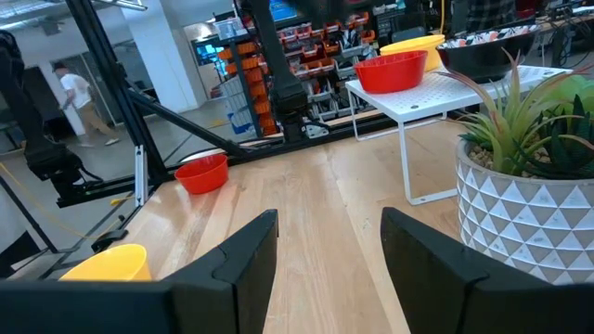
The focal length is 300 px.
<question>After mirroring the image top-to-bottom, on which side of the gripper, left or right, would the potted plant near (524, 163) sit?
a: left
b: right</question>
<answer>b</answer>
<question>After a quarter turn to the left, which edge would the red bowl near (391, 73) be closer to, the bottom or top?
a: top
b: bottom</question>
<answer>a</answer>
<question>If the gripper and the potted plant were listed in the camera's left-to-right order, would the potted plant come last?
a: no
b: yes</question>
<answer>b</answer>
